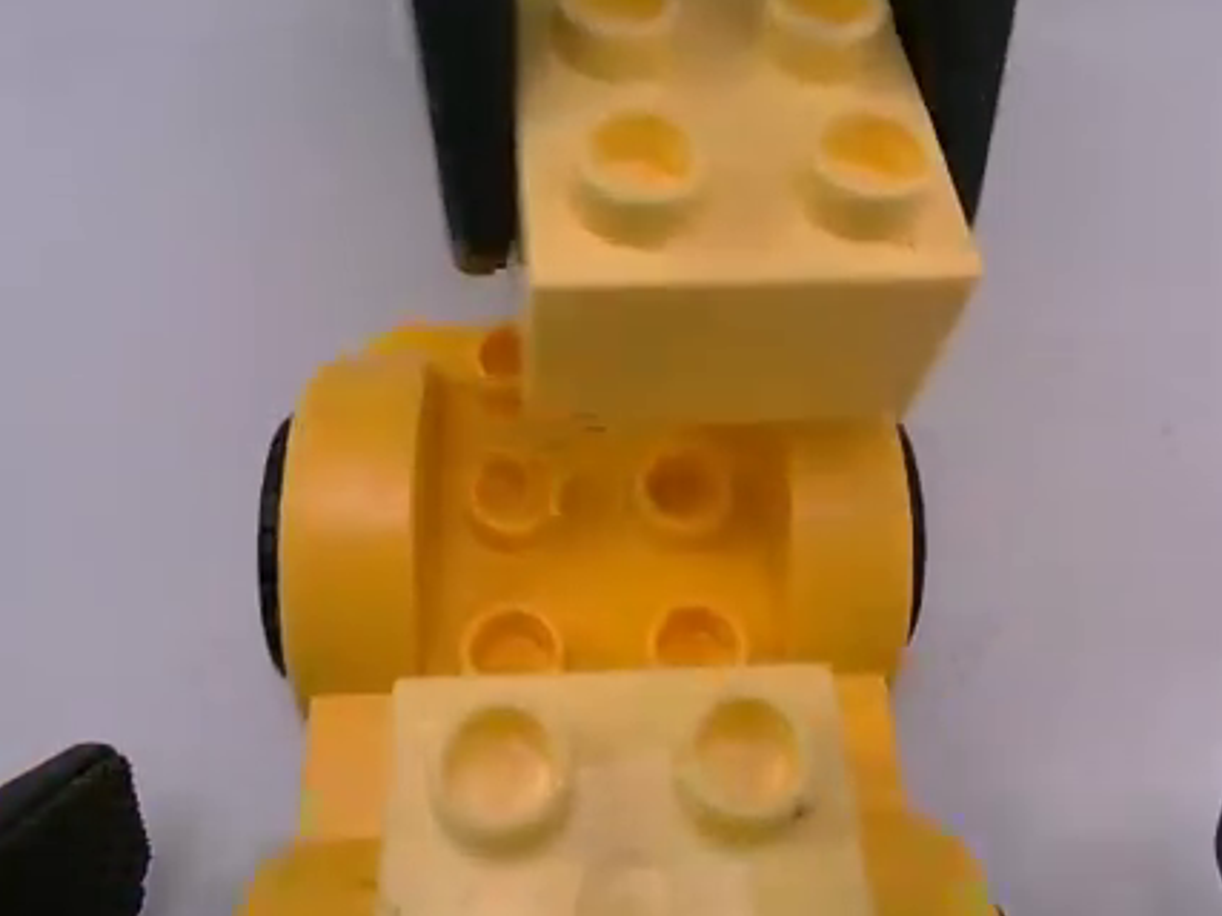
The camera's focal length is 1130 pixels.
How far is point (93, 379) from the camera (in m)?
0.140
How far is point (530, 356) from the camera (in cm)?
8.2
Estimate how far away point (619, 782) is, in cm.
7.6
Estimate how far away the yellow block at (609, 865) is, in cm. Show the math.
Actual size ≈ 3.1 cm
Edges: (382, 865), (862, 865)
Size in the image = 862 − 382 = 480 px
Distance = focal length × actual size ÷ size in the image = 1130 × 3.1 ÷ 480 = 7.3 cm
